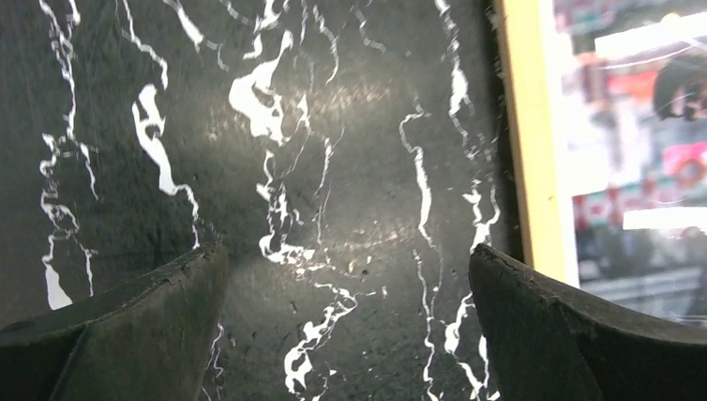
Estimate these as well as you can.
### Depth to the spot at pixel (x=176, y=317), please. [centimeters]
10.6 cm.

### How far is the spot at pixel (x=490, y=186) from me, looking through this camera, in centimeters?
27.2 cm.

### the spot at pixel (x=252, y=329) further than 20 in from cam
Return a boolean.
False

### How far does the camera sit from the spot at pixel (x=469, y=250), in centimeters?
27.0 cm.

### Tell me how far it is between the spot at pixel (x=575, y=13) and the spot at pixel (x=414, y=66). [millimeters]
121 mm.

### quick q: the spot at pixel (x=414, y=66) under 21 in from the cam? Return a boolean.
True

